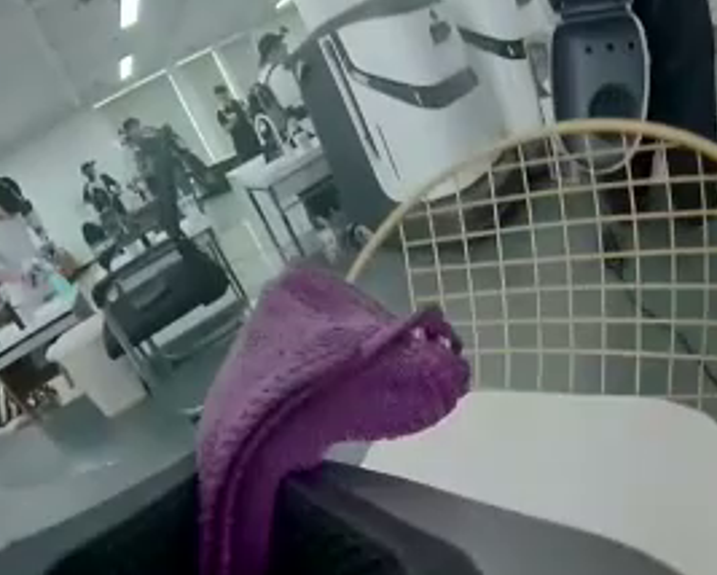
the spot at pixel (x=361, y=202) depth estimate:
199.6 cm.
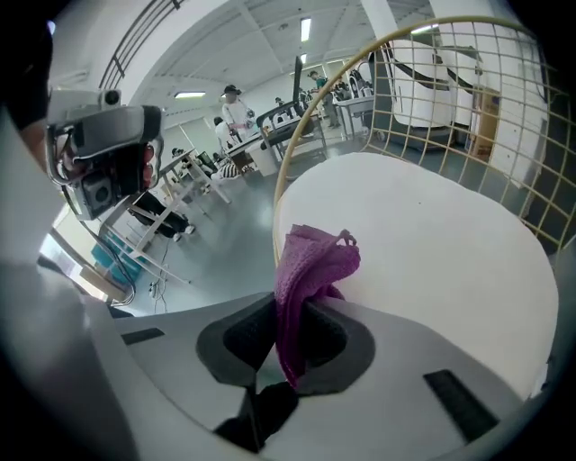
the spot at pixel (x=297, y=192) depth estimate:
22.9 cm.
